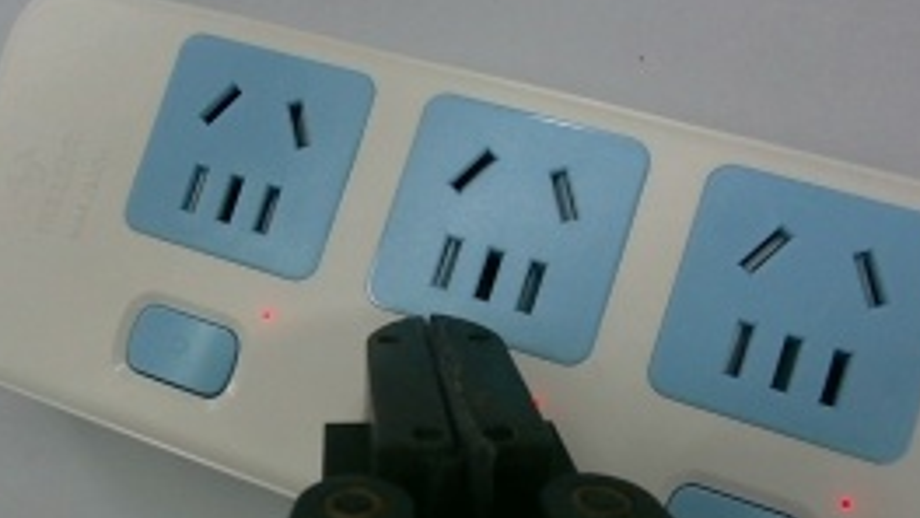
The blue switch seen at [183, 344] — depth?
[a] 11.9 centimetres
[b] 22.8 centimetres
a
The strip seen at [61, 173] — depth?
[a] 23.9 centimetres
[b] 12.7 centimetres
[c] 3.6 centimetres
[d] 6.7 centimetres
b
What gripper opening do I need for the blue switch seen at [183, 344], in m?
0.011 metres.
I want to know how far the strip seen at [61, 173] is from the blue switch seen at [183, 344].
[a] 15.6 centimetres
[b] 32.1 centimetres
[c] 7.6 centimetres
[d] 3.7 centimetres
d
